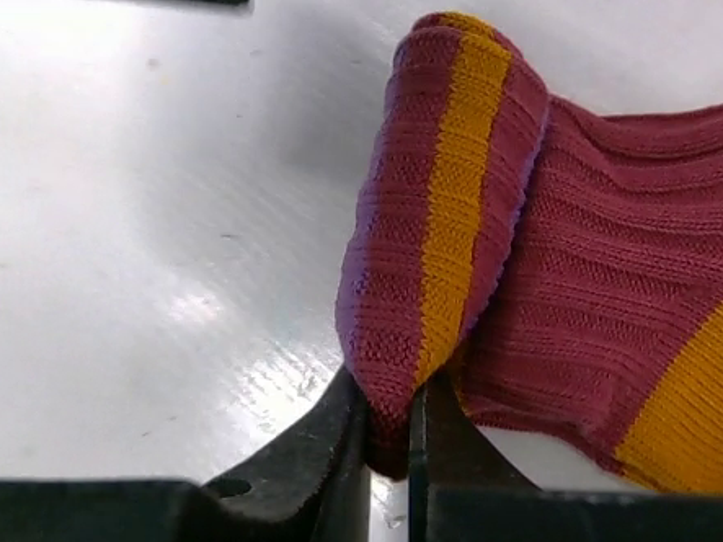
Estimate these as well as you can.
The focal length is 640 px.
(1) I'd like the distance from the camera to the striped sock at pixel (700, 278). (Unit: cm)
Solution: 13.2 cm.
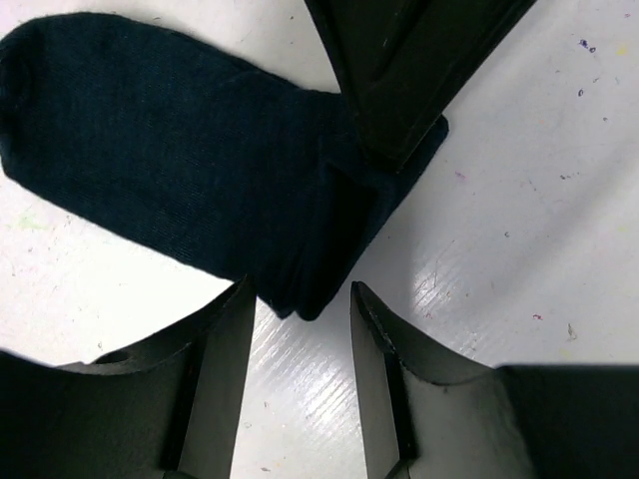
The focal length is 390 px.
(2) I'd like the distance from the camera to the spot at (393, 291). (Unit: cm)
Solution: 16.4 cm.
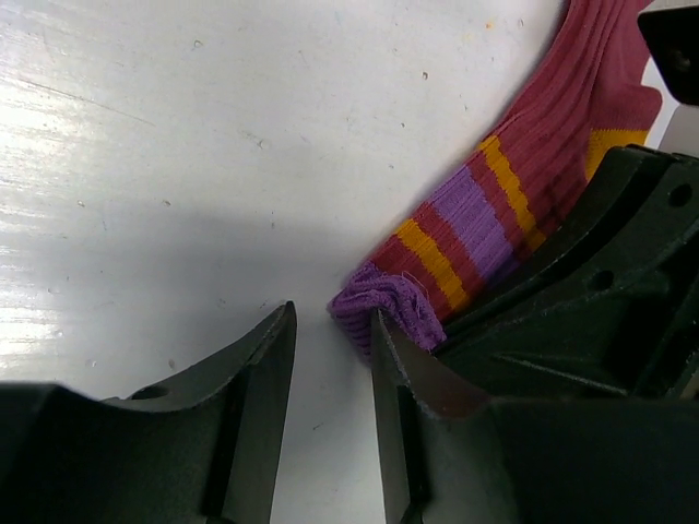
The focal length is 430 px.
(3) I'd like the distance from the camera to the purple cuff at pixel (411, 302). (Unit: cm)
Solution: 15.9 cm.
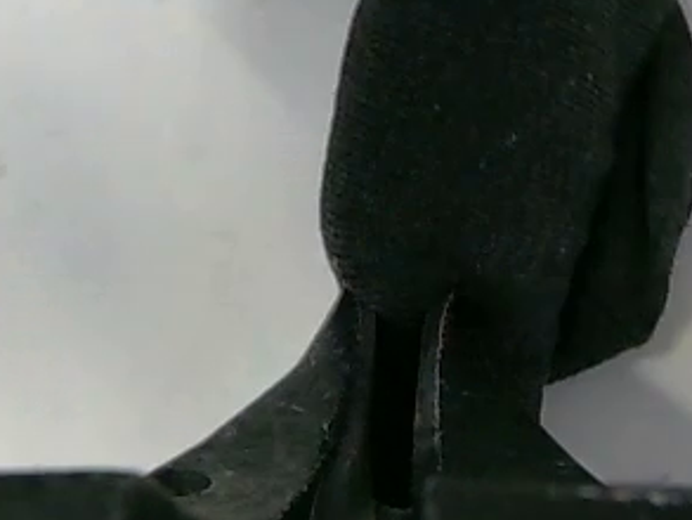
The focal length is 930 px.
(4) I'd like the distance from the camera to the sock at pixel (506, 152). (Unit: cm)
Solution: 13.2 cm.
